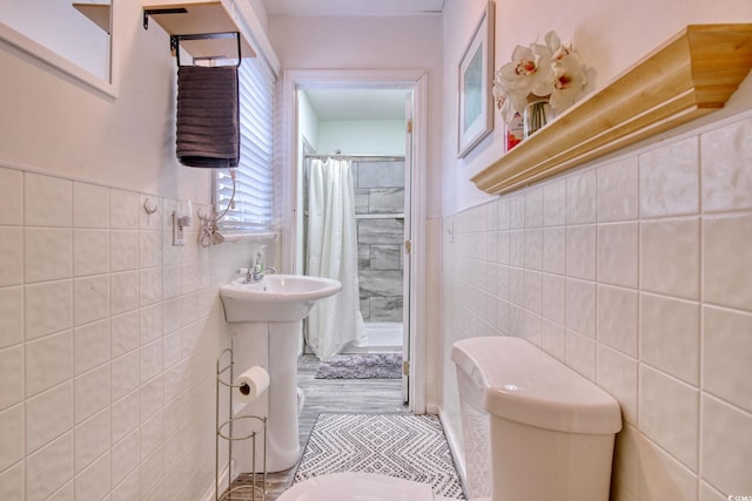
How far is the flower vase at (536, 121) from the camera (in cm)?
83.6
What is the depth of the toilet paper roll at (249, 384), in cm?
138.4
